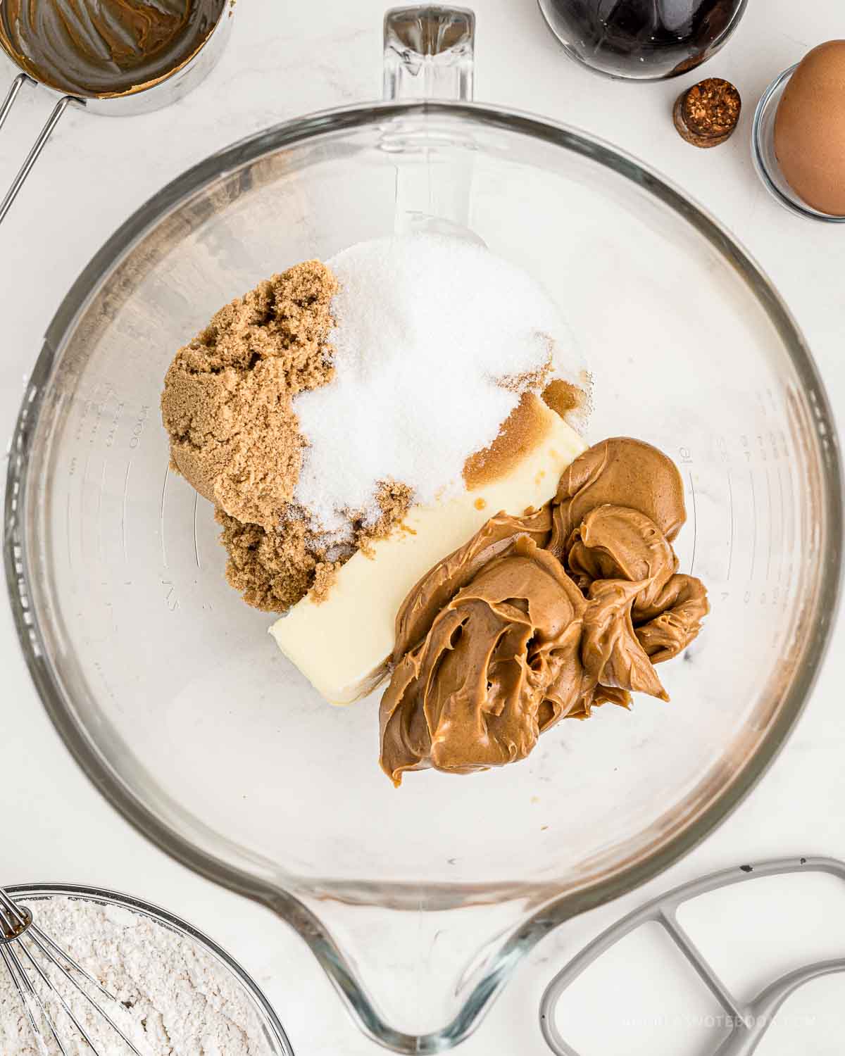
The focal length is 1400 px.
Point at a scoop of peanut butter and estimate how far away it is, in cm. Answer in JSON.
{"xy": [542, 616], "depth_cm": 42.6}
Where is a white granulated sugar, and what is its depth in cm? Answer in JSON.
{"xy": [418, 369], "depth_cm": 44.4}
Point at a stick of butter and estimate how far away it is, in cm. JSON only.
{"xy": [401, 560], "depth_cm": 45.3}
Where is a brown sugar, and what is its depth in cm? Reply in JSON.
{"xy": [251, 394], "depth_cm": 44.1}
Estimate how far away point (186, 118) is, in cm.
51.1
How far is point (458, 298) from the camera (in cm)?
44.8
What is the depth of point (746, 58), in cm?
52.2
